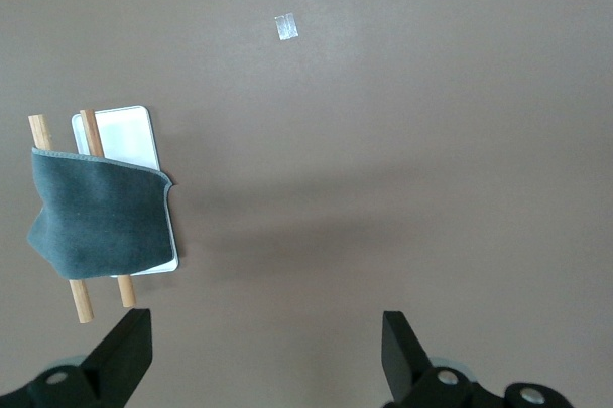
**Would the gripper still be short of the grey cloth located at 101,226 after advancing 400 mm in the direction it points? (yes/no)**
no

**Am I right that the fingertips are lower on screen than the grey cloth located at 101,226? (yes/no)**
yes

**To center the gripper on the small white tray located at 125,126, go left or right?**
left

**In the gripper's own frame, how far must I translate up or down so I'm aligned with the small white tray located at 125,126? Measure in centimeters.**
up by 9.0 cm

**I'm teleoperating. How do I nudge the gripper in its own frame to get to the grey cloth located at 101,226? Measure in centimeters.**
left by 20.6 cm, down by 2.4 cm and forward by 27.0 cm

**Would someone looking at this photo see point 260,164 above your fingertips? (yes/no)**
yes

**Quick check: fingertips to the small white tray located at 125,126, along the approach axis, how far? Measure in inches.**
14.7 in

